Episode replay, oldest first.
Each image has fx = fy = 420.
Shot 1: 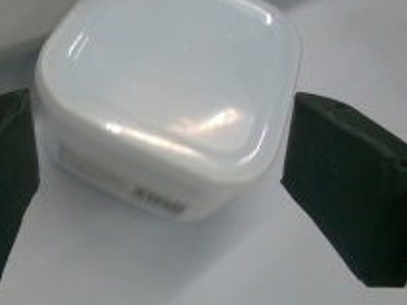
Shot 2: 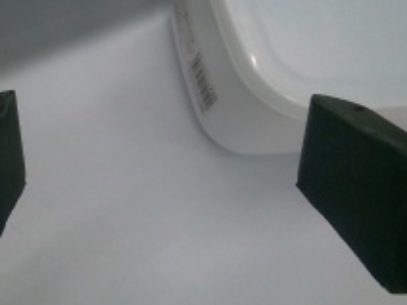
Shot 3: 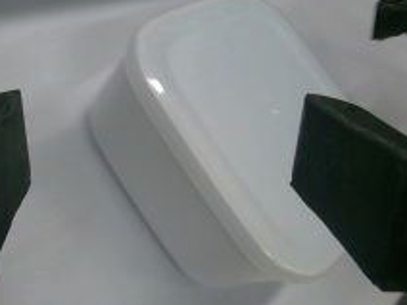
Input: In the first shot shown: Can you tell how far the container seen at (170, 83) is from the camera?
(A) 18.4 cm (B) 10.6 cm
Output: A
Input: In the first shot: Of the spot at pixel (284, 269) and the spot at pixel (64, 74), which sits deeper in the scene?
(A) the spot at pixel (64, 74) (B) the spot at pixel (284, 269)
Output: B
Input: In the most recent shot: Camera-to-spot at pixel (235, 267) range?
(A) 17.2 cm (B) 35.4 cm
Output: A
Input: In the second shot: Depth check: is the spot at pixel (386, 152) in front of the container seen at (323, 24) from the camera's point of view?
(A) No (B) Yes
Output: B
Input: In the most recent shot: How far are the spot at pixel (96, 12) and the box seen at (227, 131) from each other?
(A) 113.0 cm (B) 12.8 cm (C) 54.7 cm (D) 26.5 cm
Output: B
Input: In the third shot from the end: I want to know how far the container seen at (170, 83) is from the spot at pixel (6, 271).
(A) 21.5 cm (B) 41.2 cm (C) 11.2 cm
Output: C
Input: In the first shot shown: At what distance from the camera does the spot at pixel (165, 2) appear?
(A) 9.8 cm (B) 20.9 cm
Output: B
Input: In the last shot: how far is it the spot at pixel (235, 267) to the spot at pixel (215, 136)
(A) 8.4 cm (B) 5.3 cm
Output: B
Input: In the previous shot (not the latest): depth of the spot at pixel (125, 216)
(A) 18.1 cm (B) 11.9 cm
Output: A
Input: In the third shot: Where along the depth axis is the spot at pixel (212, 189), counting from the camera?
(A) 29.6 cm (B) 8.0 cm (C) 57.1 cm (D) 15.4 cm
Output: D
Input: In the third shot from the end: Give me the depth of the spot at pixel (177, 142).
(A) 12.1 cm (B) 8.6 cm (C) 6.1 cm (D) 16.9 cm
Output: D
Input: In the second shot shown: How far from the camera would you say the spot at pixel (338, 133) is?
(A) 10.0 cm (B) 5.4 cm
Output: A
